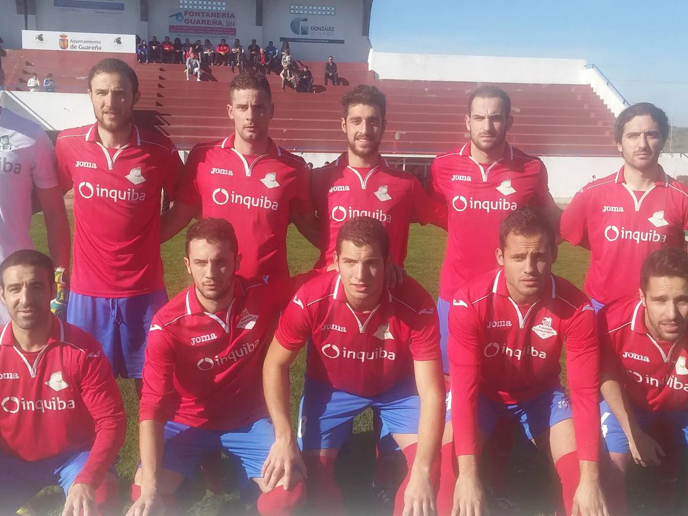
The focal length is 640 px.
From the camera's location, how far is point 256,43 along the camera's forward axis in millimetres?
28971

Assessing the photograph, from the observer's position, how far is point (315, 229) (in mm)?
3627

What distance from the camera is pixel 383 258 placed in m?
2.77

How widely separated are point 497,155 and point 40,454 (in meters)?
2.72

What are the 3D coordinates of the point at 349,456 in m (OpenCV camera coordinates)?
(0.03, 1.17, 3.75)

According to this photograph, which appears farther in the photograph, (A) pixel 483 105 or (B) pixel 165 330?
(A) pixel 483 105

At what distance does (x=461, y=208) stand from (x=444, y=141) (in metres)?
20.3

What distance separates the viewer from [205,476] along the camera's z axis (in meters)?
3.33

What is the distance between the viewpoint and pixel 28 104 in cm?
2085

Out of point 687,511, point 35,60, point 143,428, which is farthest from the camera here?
point 35,60

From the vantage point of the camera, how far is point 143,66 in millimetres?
26253

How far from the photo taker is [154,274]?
3460 mm

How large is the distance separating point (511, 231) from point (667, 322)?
753 millimetres

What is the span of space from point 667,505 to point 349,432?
1.67 meters

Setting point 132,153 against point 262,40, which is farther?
point 262,40

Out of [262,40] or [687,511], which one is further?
[262,40]

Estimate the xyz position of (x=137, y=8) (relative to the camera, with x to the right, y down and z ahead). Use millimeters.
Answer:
(-9329, -11299, 28533)

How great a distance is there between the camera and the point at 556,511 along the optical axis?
2942 mm

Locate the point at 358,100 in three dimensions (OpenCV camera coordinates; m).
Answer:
(0.08, -0.83, 3.36)

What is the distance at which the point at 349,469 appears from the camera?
360 cm

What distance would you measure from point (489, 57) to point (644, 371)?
27204mm

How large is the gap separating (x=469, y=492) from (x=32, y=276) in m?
2.00

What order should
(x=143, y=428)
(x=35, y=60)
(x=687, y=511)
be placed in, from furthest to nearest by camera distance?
(x=35, y=60)
(x=687, y=511)
(x=143, y=428)
